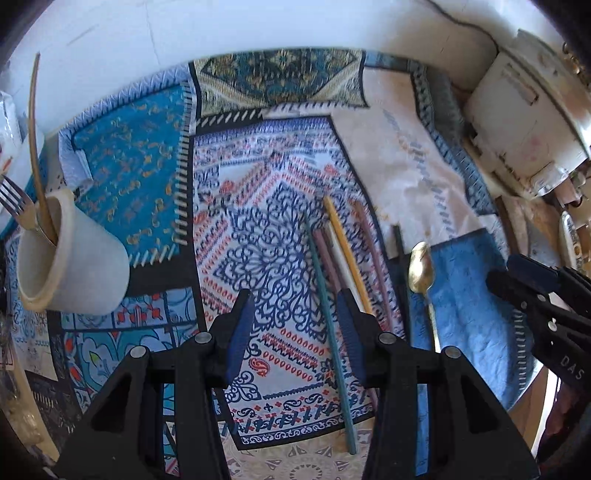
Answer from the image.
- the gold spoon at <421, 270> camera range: 19 cm.
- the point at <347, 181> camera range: 22 cm.
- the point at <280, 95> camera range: 27 cm.
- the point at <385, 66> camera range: 26 cm.
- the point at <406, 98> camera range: 28 cm.
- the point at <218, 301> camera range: 17 cm.
